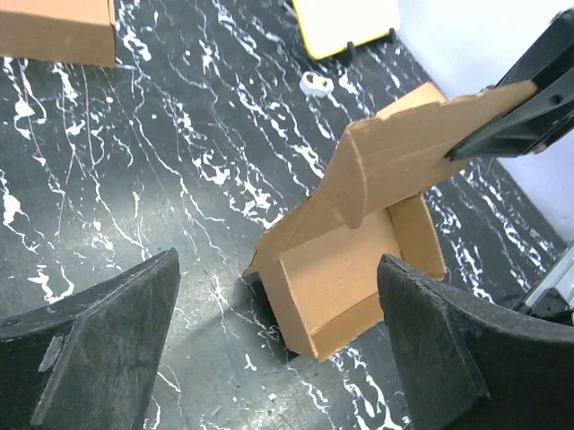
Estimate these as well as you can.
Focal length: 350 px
Need depth of the spot at pixel (570, 177) from the camera. No need to be exact.

615 mm

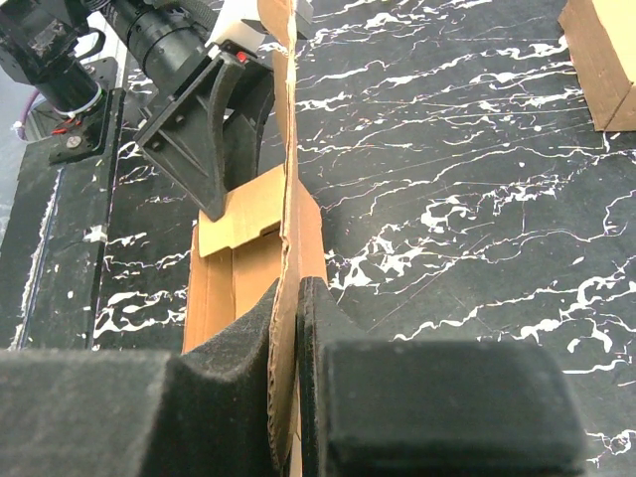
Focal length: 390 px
Need depth of the spot at pixel (524, 143) from the camera. No need to be exact.

367 mm

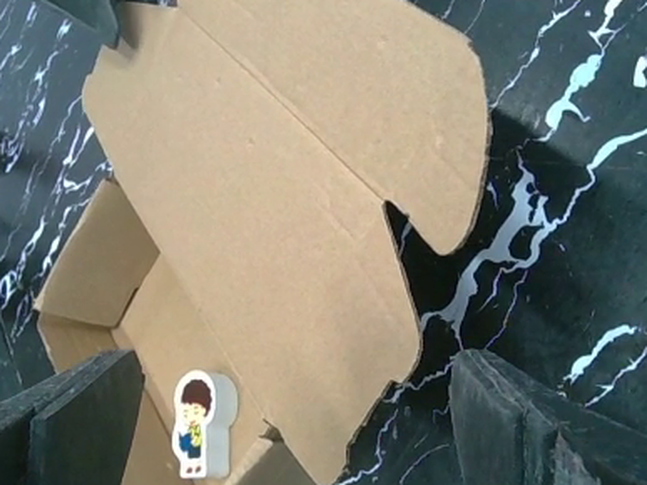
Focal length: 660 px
Need depth of the spot at pixel (72, 179) from the camera. No need to be exact.

490 mm

